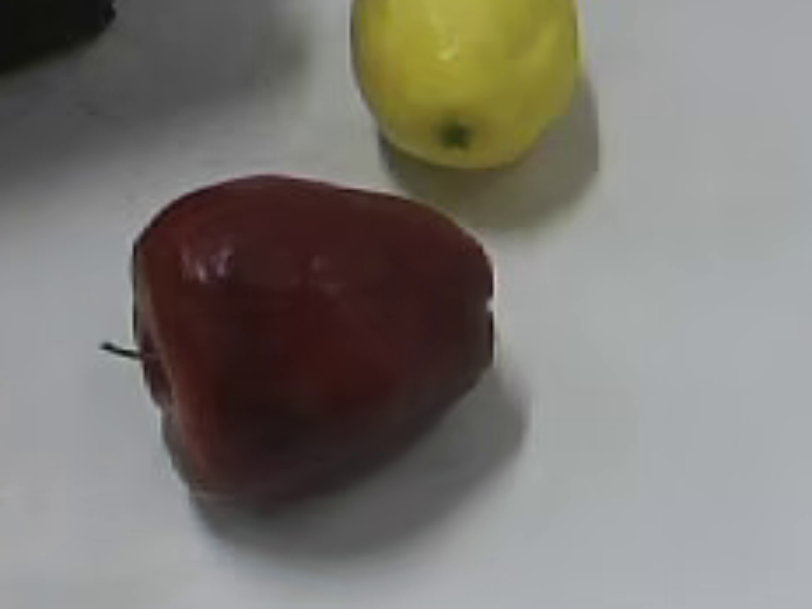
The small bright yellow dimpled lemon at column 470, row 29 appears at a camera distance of 427 millimetres.
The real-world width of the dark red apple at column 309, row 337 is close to 79 millimetres.
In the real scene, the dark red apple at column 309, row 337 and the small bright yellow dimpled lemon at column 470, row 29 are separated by 108 millimetres, point to point.
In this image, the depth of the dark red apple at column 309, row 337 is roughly 361 millimetres.
